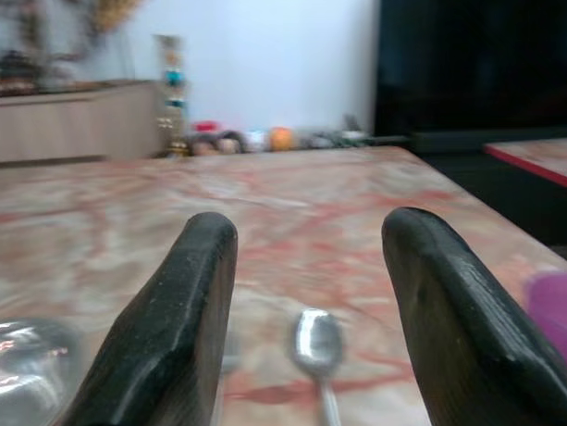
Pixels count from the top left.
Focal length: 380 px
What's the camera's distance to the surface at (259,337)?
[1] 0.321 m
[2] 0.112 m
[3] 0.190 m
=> 1
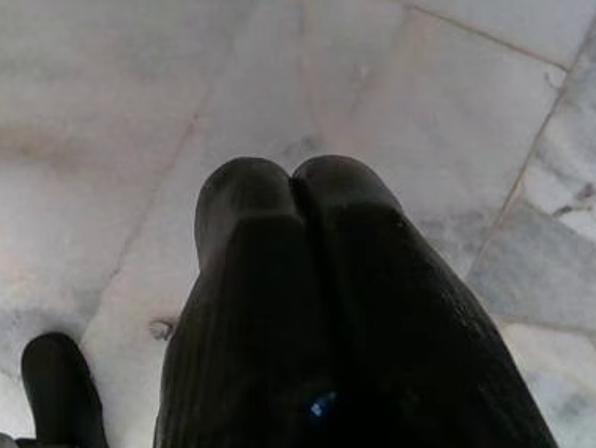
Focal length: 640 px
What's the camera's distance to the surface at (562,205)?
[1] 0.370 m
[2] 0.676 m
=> 2
